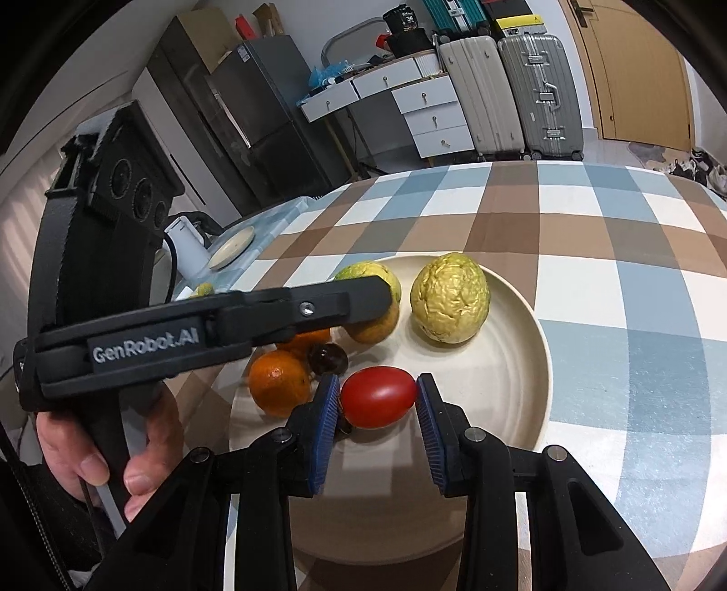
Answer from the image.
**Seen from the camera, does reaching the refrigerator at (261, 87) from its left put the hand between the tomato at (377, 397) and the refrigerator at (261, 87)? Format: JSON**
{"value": "no"}

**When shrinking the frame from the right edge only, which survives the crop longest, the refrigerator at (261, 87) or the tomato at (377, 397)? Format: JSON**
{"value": "the refrigerator"}

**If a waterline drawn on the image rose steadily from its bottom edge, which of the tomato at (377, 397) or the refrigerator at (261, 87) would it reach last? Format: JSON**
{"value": "the refrigerator"}

